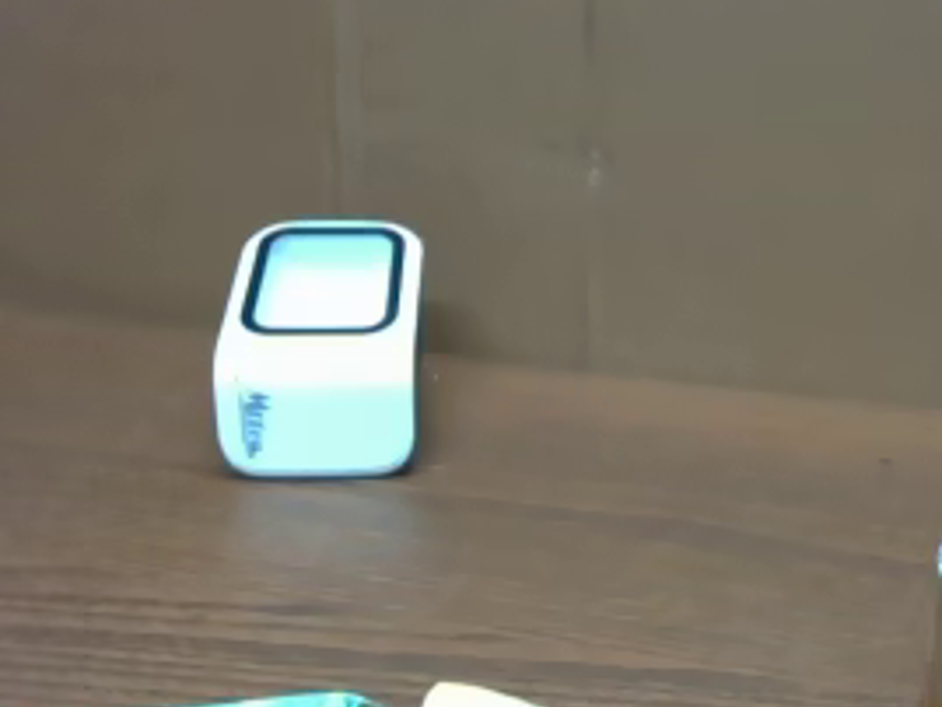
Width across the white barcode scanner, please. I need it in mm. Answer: 87 millimeters.
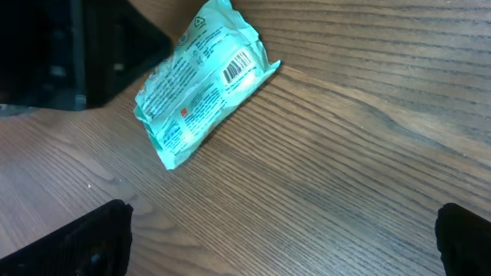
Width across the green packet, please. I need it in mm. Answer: 63 millimeters.
